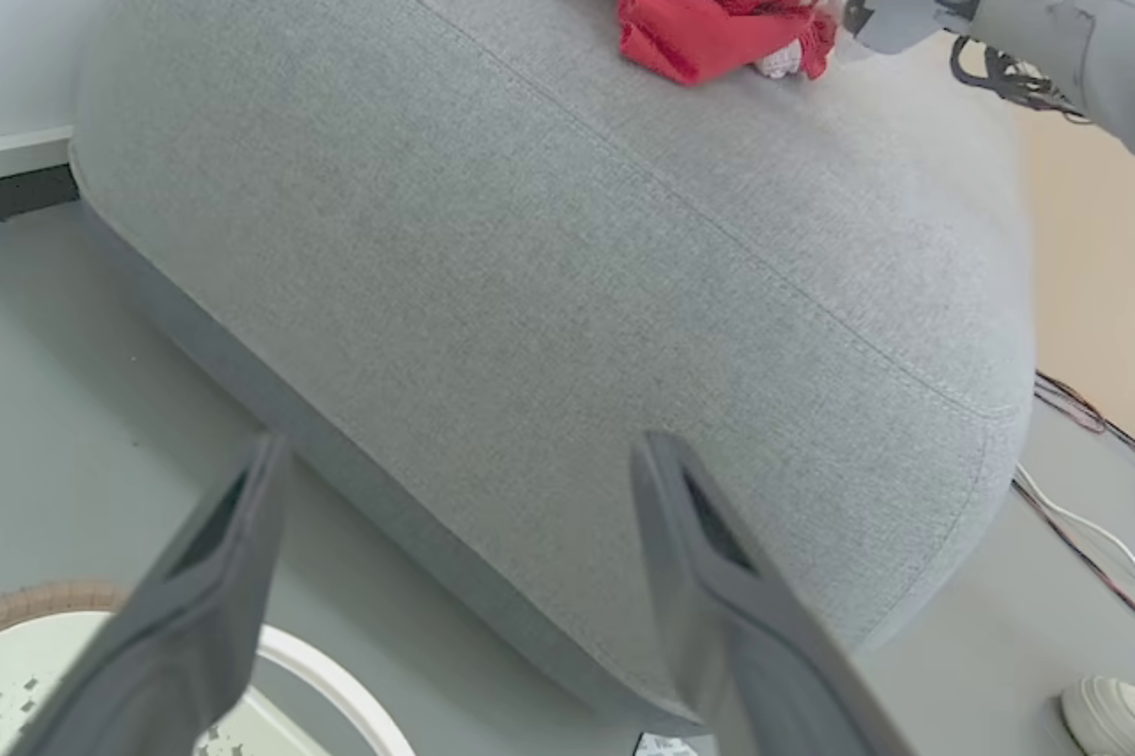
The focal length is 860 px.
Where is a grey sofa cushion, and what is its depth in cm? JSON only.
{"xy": [515, 253], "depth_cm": 42.4}
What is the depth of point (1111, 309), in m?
1.340
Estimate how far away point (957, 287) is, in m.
0.442
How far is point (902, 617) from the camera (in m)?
0.440
